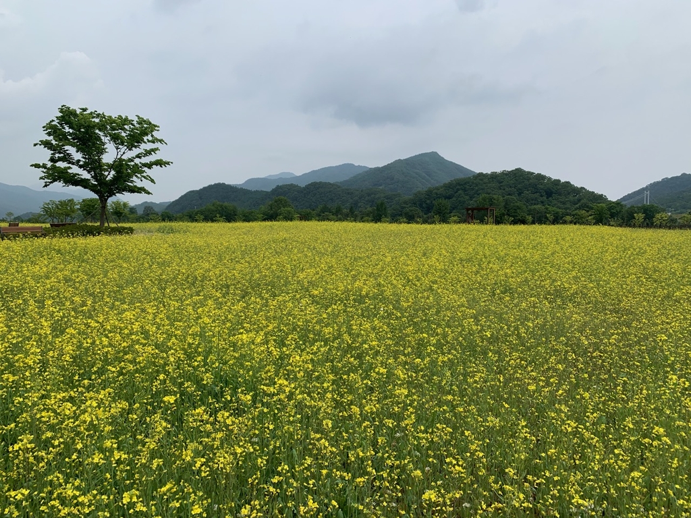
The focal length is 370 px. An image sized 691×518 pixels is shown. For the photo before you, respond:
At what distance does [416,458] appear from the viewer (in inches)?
137

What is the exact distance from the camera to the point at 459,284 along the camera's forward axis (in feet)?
34.6

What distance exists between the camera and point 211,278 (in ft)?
36.1

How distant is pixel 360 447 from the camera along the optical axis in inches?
141

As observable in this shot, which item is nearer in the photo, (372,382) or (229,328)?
(372,382)

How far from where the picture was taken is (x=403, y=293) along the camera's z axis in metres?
9.55

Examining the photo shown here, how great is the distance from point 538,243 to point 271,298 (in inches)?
683

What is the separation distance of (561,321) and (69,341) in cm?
873

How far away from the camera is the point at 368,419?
409 centimetres

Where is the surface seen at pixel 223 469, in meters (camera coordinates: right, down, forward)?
(-1.02, 1.77, 3.10)

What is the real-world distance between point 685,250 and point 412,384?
66.2 feet

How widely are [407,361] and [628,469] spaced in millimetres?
2754

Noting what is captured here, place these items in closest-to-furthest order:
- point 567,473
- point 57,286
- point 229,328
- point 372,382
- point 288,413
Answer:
point 567,473 → point 288,413 → point 372,382 → point 229,328 → point 57,286

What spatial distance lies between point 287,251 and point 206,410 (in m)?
13.0

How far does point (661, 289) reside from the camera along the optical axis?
10117 millimetres

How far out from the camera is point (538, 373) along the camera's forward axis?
530cm

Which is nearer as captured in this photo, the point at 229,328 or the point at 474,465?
the point at 474,465

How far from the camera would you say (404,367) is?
5.31 metres

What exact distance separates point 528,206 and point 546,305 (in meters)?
67.6

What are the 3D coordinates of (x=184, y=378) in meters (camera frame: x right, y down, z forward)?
(-2.10, 1.55, 4.81)

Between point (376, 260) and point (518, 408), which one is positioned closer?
point (518, 408)

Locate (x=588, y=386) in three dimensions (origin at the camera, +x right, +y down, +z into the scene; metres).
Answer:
(3.24, 1.71, 4.93)

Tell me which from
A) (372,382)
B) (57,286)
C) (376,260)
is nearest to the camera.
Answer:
(372,382)
